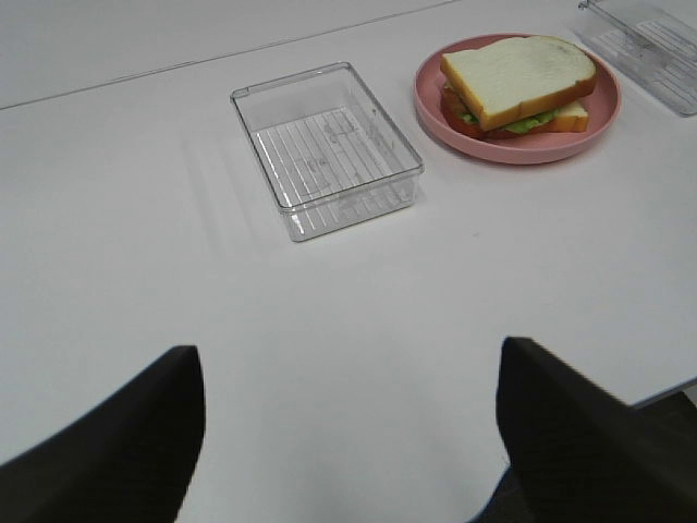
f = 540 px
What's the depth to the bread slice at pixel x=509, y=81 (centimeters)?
52.8
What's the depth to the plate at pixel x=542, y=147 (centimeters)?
53.3
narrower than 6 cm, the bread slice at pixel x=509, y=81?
Nope.
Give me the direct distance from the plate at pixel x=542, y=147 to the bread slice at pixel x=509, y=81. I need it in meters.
0.073
